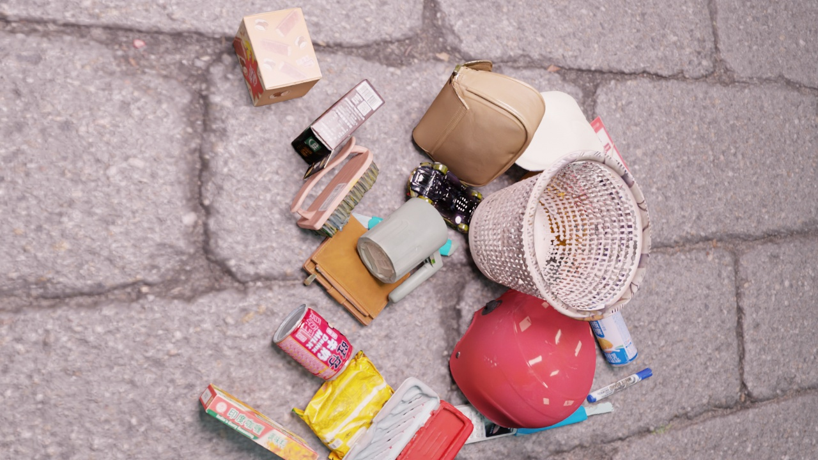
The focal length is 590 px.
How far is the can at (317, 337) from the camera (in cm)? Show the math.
Edge pixels: (284, 319), (344, 367)
Actual size ≈ 10.5 cm
Size in pixels = sqrt((344 - 284)^2 + (367 - 319)^2) = 77 px
Depth = focal length * actual size / size in pixels = 590 * 10.5 / 77 = 80.5 cm
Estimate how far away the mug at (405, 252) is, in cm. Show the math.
Edge pixels: (371, 274), (443, 219)
Actual size ≈ 12.8 cm
Size in pixels = sqrt((443 - 371)^2 + (274 - 219)^2) = 91 px
Depth = focal length * actual size / size in pixels = 590 * 12.8 / 91 = 83.0 cm
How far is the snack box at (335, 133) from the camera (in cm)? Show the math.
Edge pixels: (303, 177), (383, 99)
Actual size ≈ 15.1 cm
Size in pixels = sqrt((383 - 303)^2 + (177 - 99)^2) = 112 px
Depth = focal length * actual size / size in pixels = 590 * 15.1 / 112 = 79.5 cm
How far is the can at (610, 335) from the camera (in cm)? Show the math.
Edge pixels: (605, 317), (626, 365)
Actual size ≈ 9.0 cm
Size in pixels = sqrt((626 - 605)^2 + (365 - 317)^2) = 52 px
Depth = focal length * actual size / size in pixels = 590 * 9.0 / 52 = 102.1 cm
